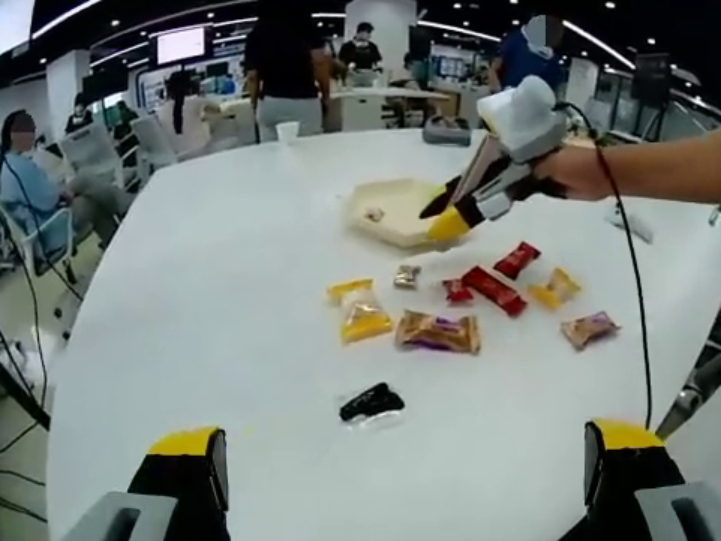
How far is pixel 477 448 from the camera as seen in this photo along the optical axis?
21.1cm

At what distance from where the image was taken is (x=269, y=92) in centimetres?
144.0

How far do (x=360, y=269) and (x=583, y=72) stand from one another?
21.683 feet

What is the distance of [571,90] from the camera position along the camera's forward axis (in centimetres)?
435.4

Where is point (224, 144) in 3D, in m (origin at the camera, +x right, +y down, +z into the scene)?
(-1.136, -1.020, 2.288)

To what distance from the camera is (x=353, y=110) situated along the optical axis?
2.656 m

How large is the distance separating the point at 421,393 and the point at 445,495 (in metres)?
0.095

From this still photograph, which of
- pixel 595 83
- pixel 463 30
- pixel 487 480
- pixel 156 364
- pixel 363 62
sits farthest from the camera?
pixel 463 30

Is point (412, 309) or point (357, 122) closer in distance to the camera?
point (412, 309)

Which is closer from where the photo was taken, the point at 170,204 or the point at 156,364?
the point at 156,364

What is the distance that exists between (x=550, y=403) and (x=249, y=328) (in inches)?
12.33

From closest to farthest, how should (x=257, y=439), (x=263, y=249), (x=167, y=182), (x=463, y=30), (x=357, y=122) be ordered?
(x=257, y=439) → (x=263, y=249) → (x=167, y=182) → (x=357, y=122) → (x=463, y=30)

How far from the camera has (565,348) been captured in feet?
0.939

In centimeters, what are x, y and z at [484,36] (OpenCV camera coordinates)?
(224.5, -463.9, 462.7)

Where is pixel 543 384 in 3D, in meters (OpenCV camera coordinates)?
(0.173, 0.109, 0.253)

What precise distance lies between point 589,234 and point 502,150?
0.366 metres

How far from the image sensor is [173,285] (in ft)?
1.280

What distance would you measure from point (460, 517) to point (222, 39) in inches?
274.09

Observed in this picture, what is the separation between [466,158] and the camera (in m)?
0.849

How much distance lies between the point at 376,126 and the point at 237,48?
440.7 cm

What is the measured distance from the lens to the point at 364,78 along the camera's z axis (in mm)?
3400

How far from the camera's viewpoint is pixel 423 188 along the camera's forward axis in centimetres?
57.7

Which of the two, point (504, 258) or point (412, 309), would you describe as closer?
point (412, 309)
